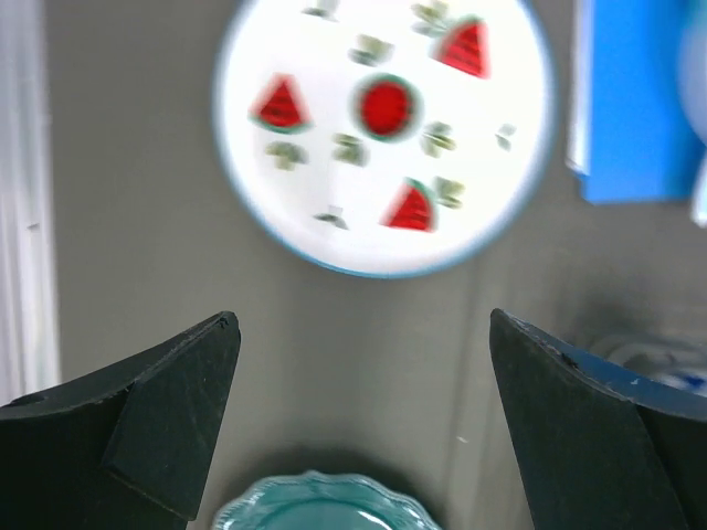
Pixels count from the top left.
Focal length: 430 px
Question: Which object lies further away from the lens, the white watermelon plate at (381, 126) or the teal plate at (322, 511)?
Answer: the teal plate

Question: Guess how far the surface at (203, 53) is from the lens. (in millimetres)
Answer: about 281 mm

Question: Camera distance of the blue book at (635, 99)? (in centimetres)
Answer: about 27.0 cm

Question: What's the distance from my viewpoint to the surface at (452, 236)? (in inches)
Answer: about 11.2 in

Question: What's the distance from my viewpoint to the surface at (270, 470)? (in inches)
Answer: about 13.4 in

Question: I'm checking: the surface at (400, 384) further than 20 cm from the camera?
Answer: yes

